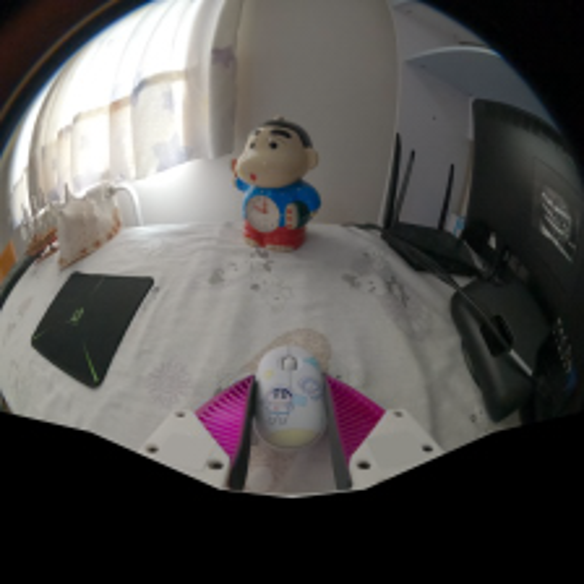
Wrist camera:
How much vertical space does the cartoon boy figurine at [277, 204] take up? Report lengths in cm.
20.5 cm.
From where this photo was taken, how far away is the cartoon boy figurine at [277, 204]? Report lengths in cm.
33.6 cm.
